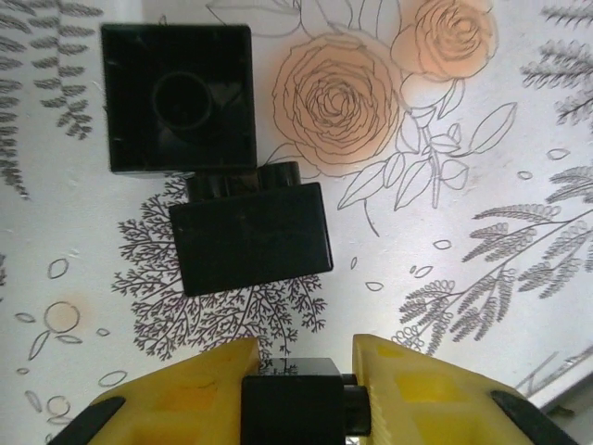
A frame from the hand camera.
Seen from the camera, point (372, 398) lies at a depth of 2.5 inches.
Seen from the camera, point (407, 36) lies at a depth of 4.2 inches.
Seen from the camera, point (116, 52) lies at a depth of 3.0 inches.
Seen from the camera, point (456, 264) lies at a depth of 4.4 inches.
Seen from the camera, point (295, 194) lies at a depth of 2.9 inches.
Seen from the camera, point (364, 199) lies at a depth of 4.2 inches.
